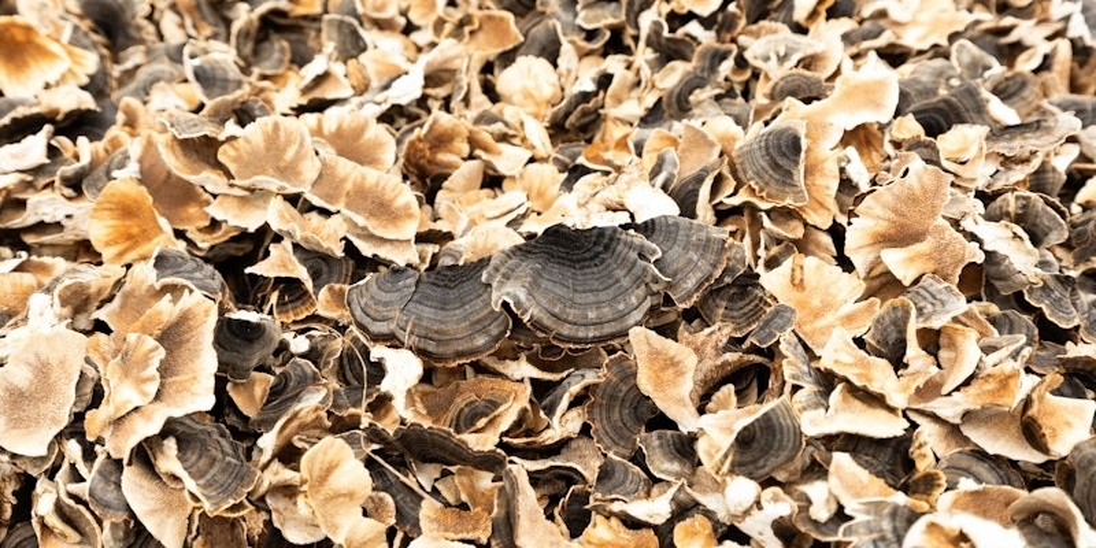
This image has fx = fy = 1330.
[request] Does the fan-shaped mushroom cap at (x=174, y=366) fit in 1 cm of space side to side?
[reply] No.
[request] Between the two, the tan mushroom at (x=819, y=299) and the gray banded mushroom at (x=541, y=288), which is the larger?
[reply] gray banded mushroom
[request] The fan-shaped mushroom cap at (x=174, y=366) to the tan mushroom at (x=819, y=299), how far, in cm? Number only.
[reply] 17.4
